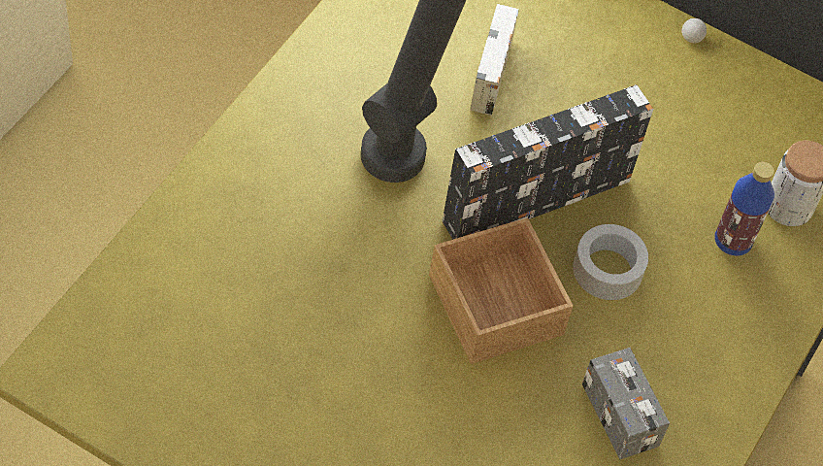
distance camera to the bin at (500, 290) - 2.77 meters
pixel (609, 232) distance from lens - 2.80 meters
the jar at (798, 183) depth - 2.79 meters
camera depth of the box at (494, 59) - 2.92 meters
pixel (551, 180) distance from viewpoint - 2.78 meters
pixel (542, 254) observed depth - 2.72 meters
